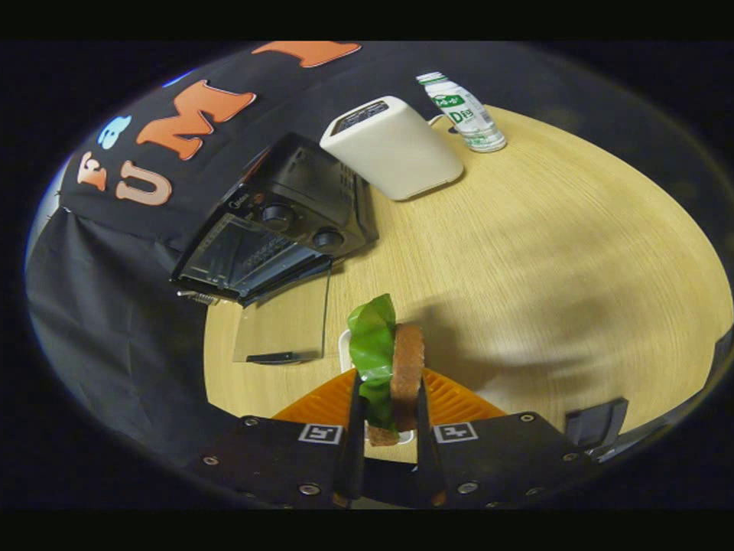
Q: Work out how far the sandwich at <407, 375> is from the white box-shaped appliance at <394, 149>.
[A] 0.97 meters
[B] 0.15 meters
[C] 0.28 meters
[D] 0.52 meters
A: [C] 0.28 meters
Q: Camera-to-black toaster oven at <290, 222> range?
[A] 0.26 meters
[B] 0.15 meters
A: [A] 0.26 meters
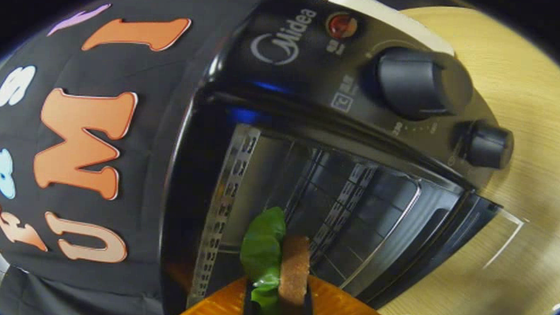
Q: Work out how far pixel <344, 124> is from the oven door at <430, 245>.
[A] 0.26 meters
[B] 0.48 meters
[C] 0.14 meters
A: [C] 0.14 meters
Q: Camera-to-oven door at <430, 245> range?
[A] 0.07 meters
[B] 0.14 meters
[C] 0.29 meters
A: [B] 0.14 meters
